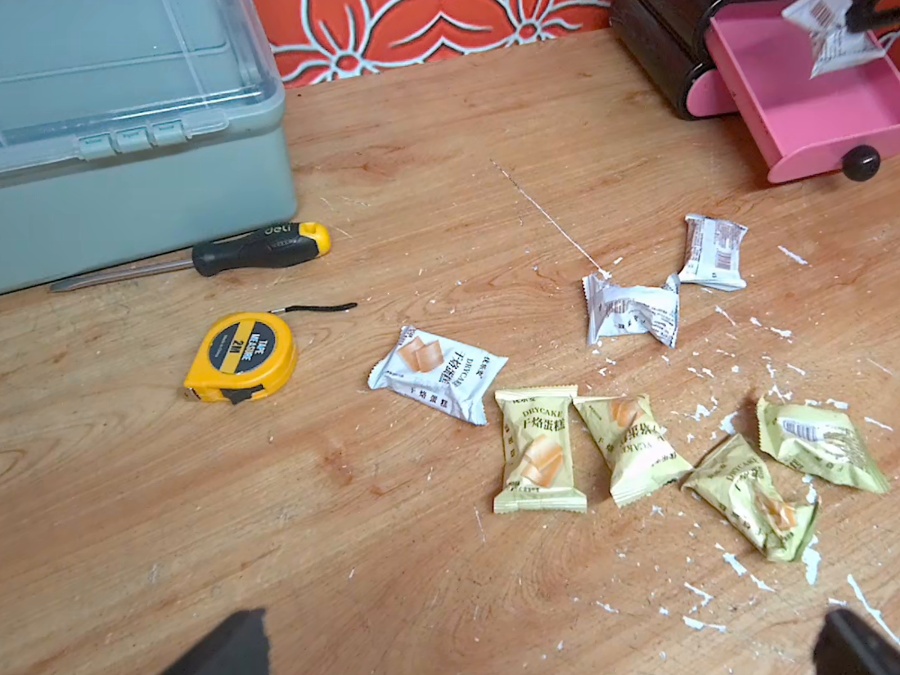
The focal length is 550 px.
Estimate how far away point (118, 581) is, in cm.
29.2
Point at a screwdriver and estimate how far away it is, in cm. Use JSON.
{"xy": [283, 245], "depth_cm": 41.9}
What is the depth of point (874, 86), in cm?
55.2
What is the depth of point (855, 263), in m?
0.476
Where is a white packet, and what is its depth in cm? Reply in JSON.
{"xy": [436, 371], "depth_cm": 36.7}
